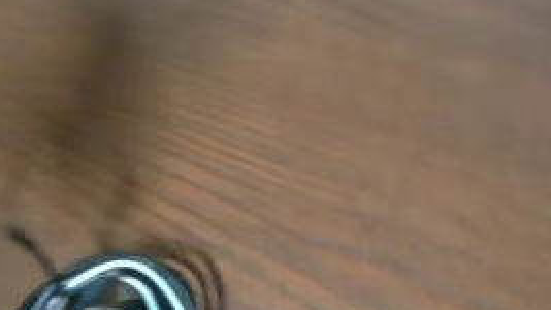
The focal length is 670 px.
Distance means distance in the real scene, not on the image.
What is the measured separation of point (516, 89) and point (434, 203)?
83mm

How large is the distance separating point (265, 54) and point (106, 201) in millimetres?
141

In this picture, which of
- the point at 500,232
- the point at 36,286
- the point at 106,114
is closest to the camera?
the point at 500,232

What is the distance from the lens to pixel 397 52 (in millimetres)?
421

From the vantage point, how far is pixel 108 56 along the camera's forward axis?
480 millimetres

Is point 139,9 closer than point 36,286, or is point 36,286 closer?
point 36,286

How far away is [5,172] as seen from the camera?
469 mm

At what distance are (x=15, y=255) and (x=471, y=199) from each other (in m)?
0.294

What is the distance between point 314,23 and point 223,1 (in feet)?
0.227

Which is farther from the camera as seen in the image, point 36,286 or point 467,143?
point 36,286

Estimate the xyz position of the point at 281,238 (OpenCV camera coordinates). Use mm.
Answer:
(4, 50, 397)

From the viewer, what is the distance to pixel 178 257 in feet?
1.348

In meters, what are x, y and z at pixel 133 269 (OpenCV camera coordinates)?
(-0.083, 0.067, 0.387)

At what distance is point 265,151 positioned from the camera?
421 millimetres

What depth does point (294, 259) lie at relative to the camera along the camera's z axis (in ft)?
1.282

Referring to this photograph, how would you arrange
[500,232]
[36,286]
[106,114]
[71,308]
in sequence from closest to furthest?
1. [500,232]
2. [71,308]
3. [36,286]
4. [106,114]

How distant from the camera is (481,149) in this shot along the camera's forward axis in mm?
384

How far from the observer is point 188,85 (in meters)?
0.453

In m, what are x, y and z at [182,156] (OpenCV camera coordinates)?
(-0.060, 0.001, 0.435)

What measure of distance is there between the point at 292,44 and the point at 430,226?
0.151 meters

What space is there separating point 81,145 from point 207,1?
0.432ft

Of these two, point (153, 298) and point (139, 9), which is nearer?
point (153, 298)

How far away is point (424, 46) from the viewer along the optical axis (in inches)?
16.43
